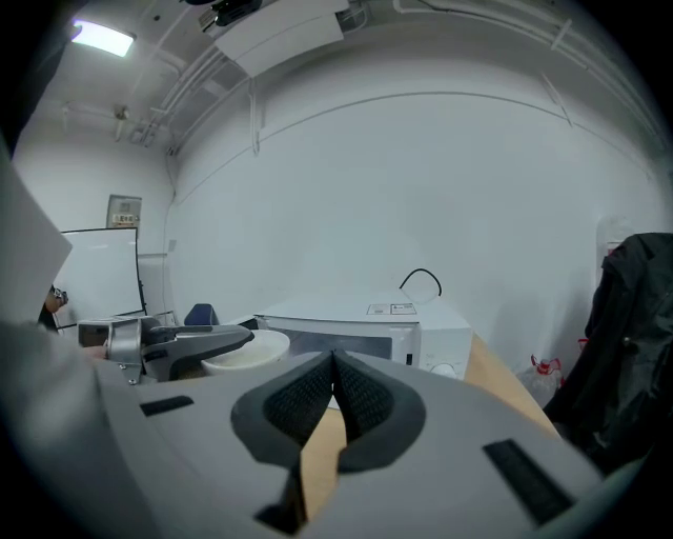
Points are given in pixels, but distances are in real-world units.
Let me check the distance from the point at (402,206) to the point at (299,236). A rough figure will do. 57 cm
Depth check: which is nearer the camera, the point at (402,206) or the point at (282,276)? The point at (402,206)
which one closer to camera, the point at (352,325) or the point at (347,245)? The point at (352,325)
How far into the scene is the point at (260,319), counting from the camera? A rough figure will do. 32 cm
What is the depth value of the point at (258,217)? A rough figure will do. 97 cm
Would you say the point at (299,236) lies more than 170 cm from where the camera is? No
